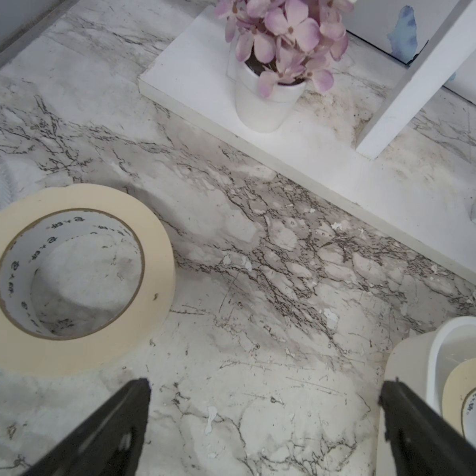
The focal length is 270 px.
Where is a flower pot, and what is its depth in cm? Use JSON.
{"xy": [262, 113], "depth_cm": 24.5}
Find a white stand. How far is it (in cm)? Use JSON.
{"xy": [473, 18], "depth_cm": 18.0}
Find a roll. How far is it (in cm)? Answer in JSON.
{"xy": [56, 215], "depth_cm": 18.0}
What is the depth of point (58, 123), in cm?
23.5
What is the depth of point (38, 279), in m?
0.194
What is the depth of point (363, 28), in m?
0.427
